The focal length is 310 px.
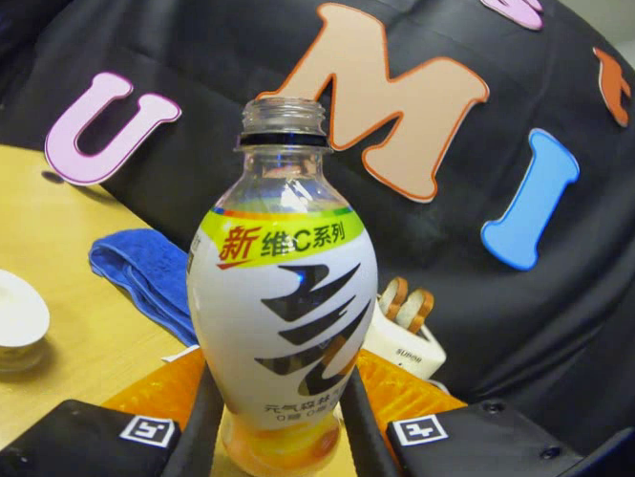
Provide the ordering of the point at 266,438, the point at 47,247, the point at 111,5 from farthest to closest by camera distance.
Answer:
the point at 111,5, the point at 47,247, the point at 266,438

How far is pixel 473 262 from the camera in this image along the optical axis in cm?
55.8

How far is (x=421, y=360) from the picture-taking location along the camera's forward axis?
12.26 inches

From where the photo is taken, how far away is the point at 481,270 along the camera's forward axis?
55.6 cm

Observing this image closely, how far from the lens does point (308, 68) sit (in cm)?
53.3

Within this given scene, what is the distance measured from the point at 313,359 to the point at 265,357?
0.041 feet

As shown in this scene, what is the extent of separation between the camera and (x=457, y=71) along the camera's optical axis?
0.511 metres

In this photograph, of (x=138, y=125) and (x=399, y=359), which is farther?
(x=138, y=125)

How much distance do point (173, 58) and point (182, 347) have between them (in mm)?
716

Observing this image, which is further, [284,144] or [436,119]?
[436,119]

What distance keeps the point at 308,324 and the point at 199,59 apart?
2.449 ft

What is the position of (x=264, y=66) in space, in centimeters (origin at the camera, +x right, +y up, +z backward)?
(-10.5, 41.8, -55.3)

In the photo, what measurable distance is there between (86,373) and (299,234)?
28.3 cm

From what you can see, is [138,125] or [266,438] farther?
[138,125]

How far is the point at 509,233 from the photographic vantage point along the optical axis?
531 millimetres

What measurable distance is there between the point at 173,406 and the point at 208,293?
0.163 feet

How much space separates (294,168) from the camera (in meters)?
0.082

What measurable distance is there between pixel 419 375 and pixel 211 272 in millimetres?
334

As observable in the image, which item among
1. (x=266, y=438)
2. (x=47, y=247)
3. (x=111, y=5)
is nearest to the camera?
(x=266, y=438)

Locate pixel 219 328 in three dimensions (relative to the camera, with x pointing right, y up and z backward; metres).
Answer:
(-0.025, -0.027, -0.073)

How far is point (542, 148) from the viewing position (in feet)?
1.630

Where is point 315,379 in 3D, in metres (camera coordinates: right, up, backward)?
(0.001, -0.046, -0.079)

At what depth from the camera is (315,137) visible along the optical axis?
0.272 feet
